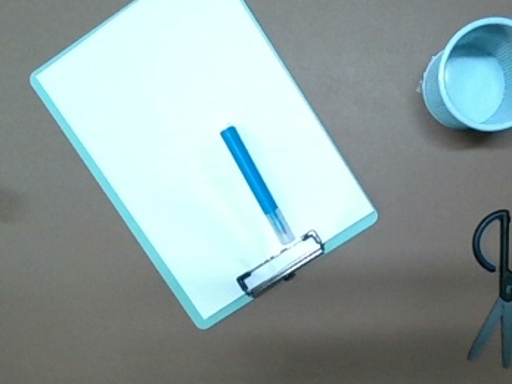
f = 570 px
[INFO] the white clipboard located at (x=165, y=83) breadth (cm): 22
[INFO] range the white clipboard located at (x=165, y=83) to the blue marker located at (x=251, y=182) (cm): 13
